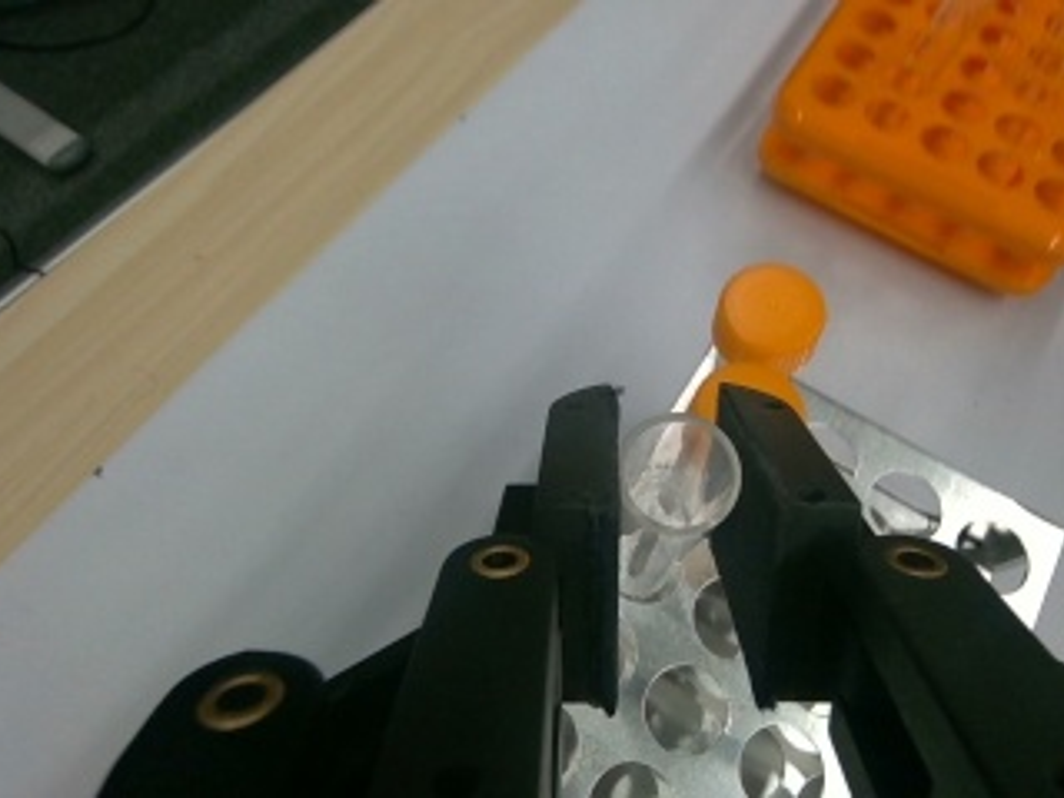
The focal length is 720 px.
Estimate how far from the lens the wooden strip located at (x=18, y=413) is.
27.6cm
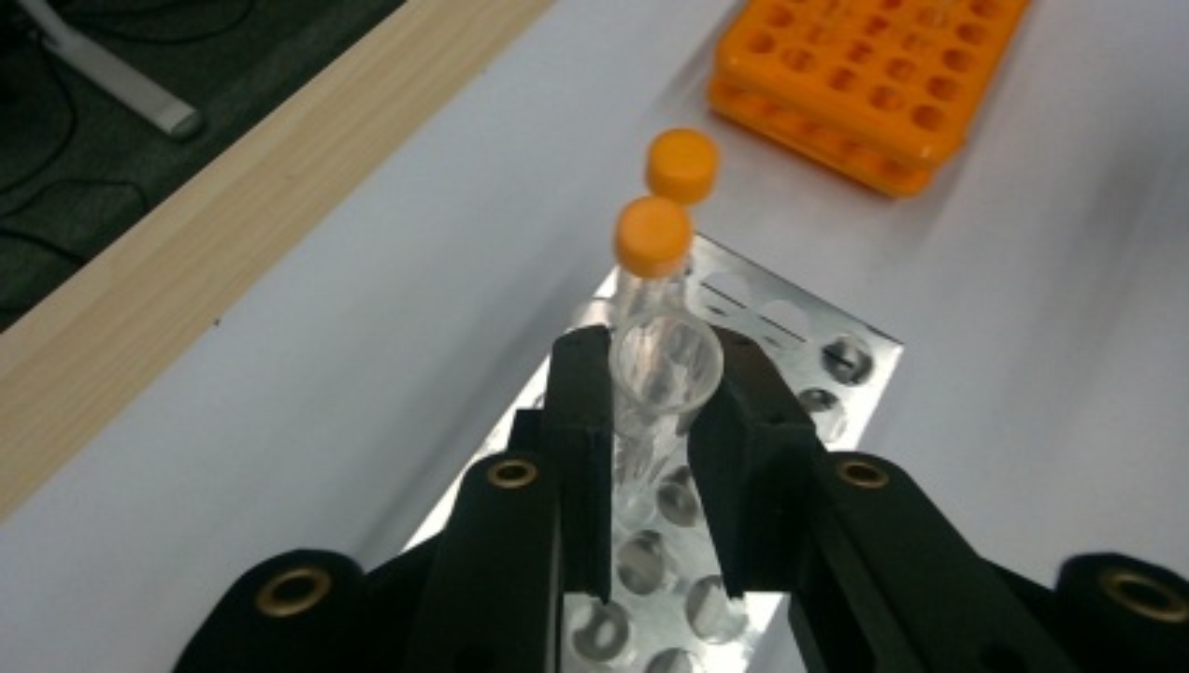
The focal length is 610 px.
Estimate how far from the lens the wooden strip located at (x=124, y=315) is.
31.2cm
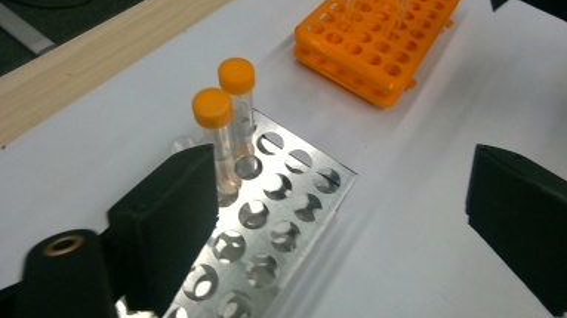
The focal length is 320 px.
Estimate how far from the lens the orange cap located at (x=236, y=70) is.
18.3cm
